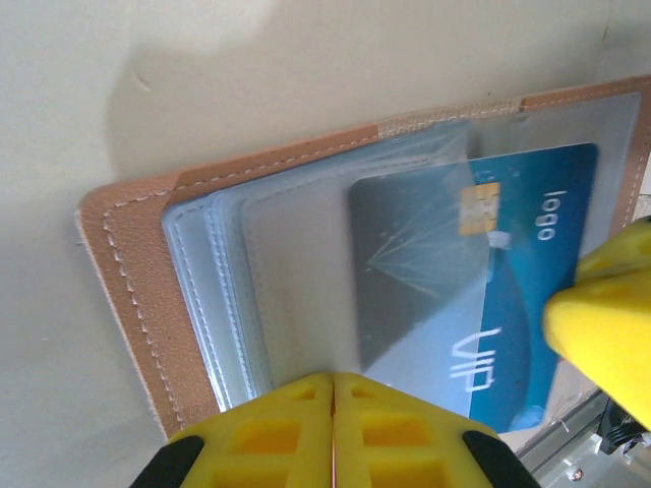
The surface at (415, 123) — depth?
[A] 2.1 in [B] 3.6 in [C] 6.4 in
[B]
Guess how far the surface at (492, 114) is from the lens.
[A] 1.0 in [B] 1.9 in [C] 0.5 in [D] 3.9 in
[D]
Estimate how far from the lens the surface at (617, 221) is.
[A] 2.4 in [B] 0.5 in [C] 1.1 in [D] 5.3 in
[D]
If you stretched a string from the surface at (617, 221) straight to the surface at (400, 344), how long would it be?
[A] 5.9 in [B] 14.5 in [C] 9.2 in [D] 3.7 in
[D]
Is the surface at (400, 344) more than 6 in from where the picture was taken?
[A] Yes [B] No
[B]
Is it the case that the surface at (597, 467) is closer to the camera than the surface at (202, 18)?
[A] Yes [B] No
[B]
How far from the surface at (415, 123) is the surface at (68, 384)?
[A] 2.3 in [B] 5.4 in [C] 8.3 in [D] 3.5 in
[D]
